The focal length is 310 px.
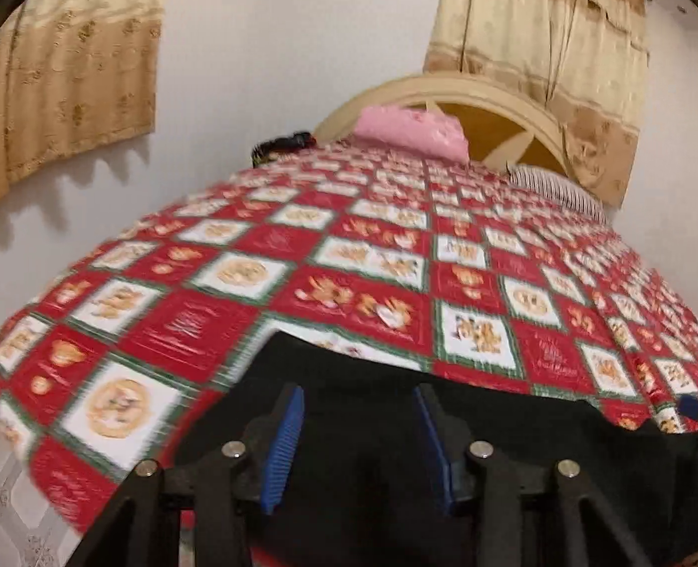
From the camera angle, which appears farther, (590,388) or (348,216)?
(348,216)

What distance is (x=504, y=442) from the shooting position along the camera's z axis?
16.1 cm

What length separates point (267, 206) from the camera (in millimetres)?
505

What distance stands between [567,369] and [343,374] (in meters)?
0.240

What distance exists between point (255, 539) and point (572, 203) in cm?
174.0

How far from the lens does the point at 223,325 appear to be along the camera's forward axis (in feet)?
0.809

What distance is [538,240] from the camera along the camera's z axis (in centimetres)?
58.0

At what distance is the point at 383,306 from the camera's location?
303mm

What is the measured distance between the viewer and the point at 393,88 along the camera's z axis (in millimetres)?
1532

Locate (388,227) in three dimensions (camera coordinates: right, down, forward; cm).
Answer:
(6.3, -9.0, 48.6)

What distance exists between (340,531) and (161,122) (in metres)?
1.614

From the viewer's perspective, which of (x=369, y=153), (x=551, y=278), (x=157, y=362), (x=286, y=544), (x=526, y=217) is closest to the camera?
(x=286, y=544)

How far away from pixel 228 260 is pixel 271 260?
0.170ft

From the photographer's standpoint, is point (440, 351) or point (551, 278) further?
point (551, 278)

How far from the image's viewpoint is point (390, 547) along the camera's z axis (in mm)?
106

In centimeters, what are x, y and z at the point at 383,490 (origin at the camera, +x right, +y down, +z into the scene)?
(1.8, 10.8, 13.3)

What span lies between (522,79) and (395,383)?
6.627 feet

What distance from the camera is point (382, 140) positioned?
4.326 feet

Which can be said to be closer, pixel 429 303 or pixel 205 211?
pixel 429 303

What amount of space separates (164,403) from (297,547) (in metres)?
0.131

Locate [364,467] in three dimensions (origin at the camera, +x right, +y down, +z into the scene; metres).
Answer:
(0.008, 0.099, 0.143)

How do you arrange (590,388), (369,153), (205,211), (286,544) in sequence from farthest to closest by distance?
(369,153) → (205,211) → (590,388) → (286,544)

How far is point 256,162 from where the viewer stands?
5.064 feet
